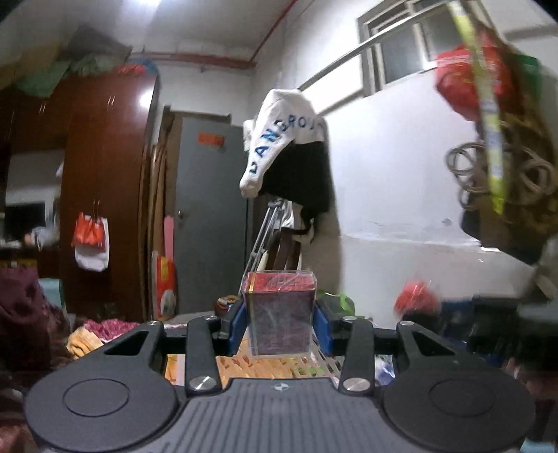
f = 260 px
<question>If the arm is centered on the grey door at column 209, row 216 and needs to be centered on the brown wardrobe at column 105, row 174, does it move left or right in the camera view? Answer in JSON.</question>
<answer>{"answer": "left"}</answer>
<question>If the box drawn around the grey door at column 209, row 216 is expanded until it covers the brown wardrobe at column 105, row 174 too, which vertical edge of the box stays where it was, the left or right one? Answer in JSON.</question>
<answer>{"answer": "right"}</answer>
